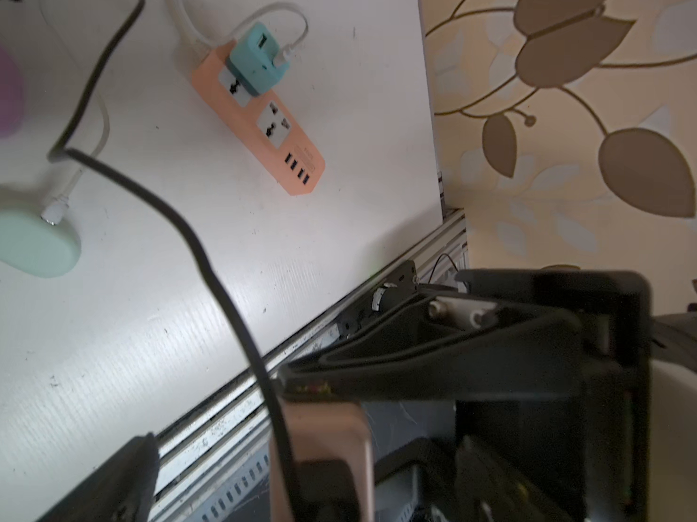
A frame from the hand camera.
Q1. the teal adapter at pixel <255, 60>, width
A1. approximately 0.049 m

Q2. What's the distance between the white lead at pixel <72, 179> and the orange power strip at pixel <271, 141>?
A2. approximately 0.180 m

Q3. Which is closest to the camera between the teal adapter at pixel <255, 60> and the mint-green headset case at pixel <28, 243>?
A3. the mint-green headset case

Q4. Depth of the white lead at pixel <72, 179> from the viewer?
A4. approximately 0.252 m

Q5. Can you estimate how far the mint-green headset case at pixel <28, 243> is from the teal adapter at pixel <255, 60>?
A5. approximately 0.218 m

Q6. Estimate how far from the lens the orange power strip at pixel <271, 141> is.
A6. approximately 0.330 m

